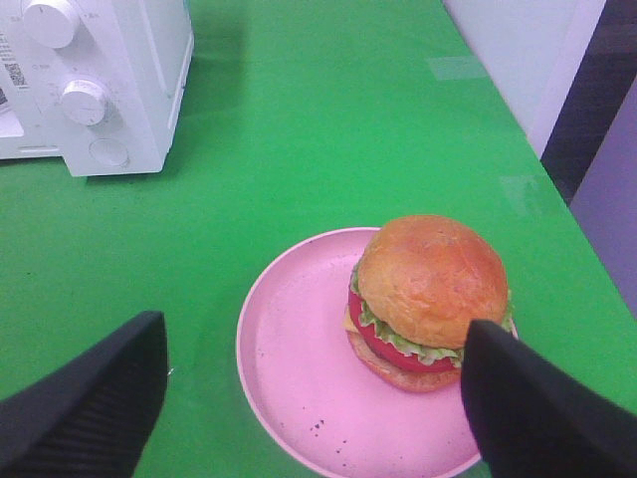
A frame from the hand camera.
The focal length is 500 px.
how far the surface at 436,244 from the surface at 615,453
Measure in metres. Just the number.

0.23

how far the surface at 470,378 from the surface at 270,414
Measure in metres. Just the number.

0.25

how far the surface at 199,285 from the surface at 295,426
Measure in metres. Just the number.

0.15

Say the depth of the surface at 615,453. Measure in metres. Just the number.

0.07

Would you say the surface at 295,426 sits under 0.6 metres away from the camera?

Yes

